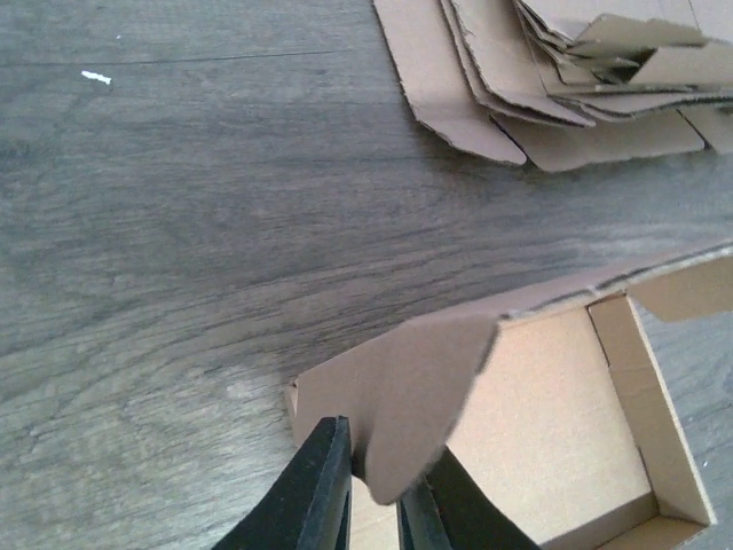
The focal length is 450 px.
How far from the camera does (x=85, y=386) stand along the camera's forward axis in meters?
0.20

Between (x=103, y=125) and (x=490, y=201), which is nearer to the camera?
(x=103, y=125)

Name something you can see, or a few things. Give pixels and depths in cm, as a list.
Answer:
- paper box [418, 390]: 7.9 cm

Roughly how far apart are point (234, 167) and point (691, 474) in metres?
0.30

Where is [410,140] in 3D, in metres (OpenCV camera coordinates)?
(0.025, -0.088, 0.284)

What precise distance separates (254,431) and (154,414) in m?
0.05

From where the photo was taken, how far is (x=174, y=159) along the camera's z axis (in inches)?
9.29

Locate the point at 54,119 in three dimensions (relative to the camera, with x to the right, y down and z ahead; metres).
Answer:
(-0.160, -0.080, 0.223)

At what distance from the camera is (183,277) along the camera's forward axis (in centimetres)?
22.1

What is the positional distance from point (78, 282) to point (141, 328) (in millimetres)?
36

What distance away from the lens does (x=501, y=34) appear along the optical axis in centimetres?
31.6

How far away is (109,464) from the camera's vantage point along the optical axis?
0.19 m

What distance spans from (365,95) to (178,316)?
0.17 meters

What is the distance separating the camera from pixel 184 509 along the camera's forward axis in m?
0.20

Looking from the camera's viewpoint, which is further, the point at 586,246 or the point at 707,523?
the point at 586,246

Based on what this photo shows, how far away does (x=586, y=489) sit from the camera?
25.0 cm

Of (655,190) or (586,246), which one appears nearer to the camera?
(586,246)

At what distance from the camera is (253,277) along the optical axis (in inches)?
9.11
